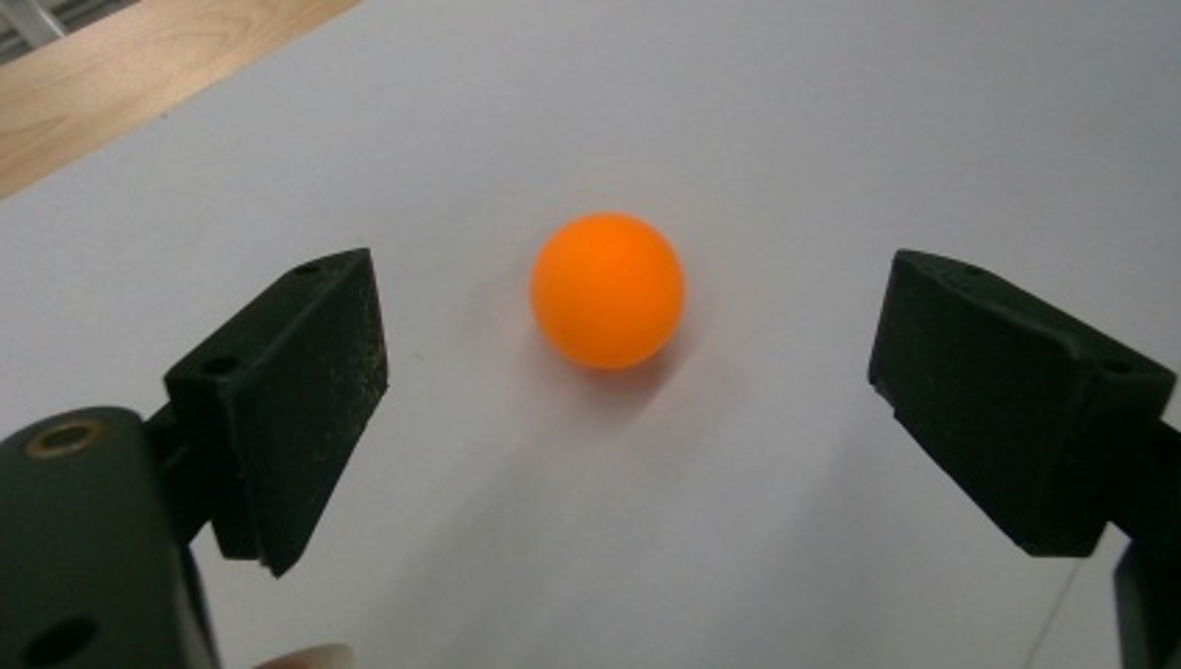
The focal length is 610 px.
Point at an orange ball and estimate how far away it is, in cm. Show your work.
Position in the image: (608, 282)
Opposite edges: (608, 213), (608, 366)
Apparent span = 366 - 213 = 153 px
Actual span ~ 3.7 cm
Distance = focal length * actual span / apparent span = 610 * 3.7 / 153 = 14.8 cm
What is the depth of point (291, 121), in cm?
20.9
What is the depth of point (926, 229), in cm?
19.5
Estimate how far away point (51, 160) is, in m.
0.228
